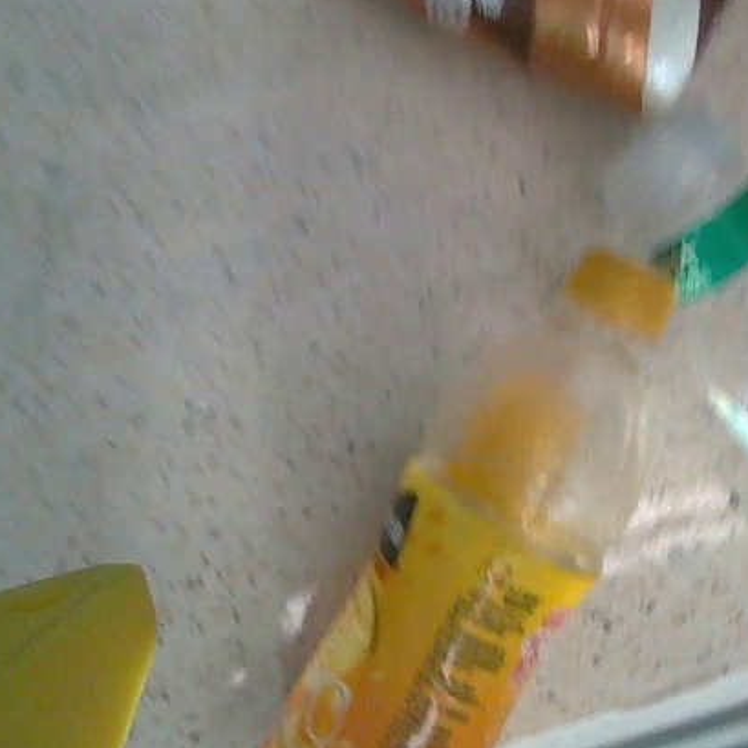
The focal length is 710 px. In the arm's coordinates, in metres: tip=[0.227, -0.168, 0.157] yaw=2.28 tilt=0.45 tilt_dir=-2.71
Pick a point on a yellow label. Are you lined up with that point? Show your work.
Yellow label: pixel (405, 694)
Spot straight below the gripper: (401, 431)
Offset right in the image ≈ -0.002 m
Offset up in the image ≈ -0.059 m
Image right, in the arm's axes = (cos(yaw), sin(yaw)) = (cos(2.28), sin(2.28)) = (-0.651, 0.759)
Image up, in the arm's axes = (-sin(yaw), cos(yaw)) = (-0.759, -0.651)
Move = offset right × image right + offset up × image up = -0.002 × (-0.651, 0.759) + (-0.059) × (-0.759, -0.651) = (0.046, 0.037) m
Goal = tip + move = (0.227, -0.168) + (0.046, 0.037) = (0.273, -0.131) m
Distance to move = √(0.046² + 0.037²) = 0.059 m
Lined up (within 0.02 m)? 0.059 ≥ 0.02, so no
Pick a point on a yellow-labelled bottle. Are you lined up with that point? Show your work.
Yellow-labelled bottle: pixel (523, 483)
Spot straight below the gripper: (401, 431)
Offset right in the image ≈ 0.029 m
Offset up in the image ≈ -0.006 m
Image right, in the arm's axes = (cos(yaw), sin(yaw)) = (cos(2.28), sin(2.28)) = (-0.651, 0.759)
Image up, in the arm's axes = (-sin(yaw), cos(yaw)) = (-0.759, -0.651)
Move = offset right × image right + offset up × image up = 0.029 × (-0.651, 0.759) + (-0.006) × (-0.759, -0.651) = (-0.014, 0.026) m
Goal = tip + move = (0.227, -0.168) + (-0.014, 0.026) = (0.213, -0.142) m
Distance to move = √((-0.014)² + 0.026²) = 0.030 m
Lined up (within 0.02 m)? 0.030 ≥ 0.02, so no
